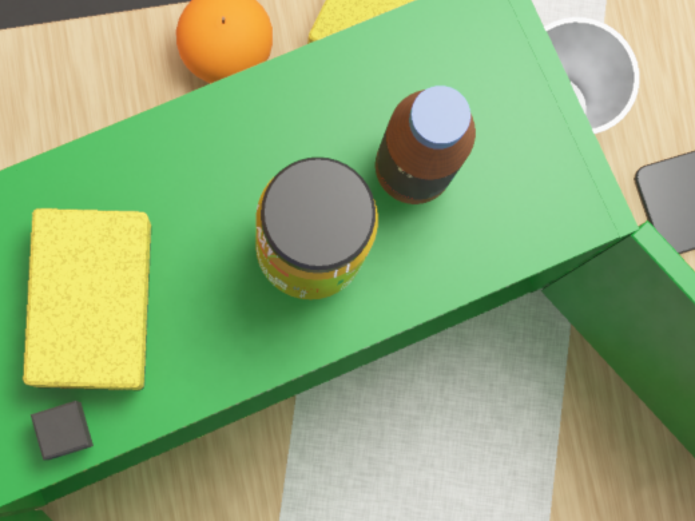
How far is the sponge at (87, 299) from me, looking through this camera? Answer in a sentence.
The sponge at (87, 299) has a depth from the camera of 76.4 cm.
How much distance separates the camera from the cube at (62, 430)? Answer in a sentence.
From where the picture was taken, the cube at (62, 430) is about 76.1 cm away.
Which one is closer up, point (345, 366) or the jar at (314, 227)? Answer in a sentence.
Between point (345, 366) and the jar at (314, 227), the one more in the foreground is the jar at (314, 227).
